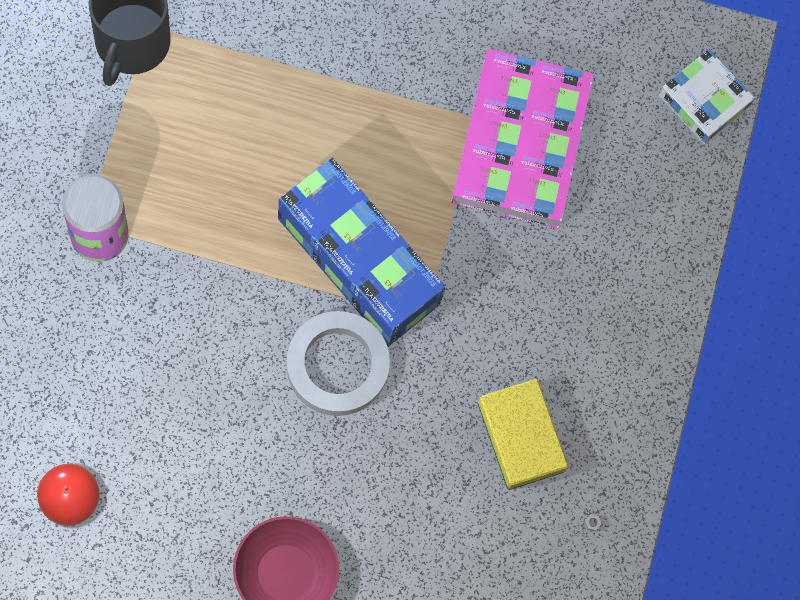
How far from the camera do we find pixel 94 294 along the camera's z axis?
8.135ft

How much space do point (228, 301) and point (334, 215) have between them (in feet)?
0.531

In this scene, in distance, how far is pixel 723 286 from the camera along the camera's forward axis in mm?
3299

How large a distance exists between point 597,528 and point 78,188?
684mm

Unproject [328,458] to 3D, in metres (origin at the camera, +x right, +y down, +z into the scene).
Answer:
(-0.080, 0.177, 2.448)

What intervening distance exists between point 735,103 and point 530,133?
0.245 meters

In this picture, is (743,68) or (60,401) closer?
(60,401)

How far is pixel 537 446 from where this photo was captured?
243.5cm

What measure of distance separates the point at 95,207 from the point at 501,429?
0.509 m

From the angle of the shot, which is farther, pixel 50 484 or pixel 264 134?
pixel 264 134

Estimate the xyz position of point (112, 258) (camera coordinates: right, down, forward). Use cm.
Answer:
(-32.6, -4.7, 248.5)

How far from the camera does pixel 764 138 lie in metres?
3.367

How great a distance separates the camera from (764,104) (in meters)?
3.382

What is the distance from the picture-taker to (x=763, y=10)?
3424 millimetres

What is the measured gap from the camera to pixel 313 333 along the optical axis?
96.86 inches

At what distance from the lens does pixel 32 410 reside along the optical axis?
8.004ft

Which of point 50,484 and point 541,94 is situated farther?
point 541,94
